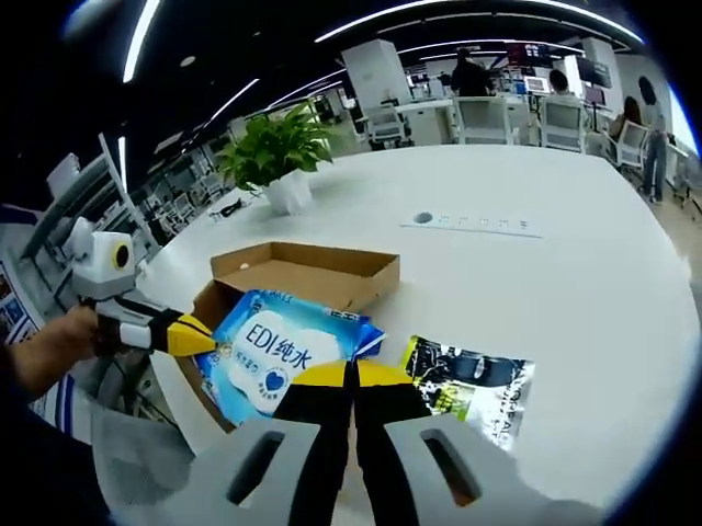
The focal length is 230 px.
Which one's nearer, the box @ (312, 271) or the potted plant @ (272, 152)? The box
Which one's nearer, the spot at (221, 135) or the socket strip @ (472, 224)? The socket strip @ (472, 224)
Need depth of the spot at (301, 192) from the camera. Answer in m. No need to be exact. 0.72 meters
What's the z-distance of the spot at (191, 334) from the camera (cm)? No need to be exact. 16 centimeters
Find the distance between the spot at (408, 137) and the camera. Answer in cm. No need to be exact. 278 centimeters
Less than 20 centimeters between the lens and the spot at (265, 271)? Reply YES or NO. NO
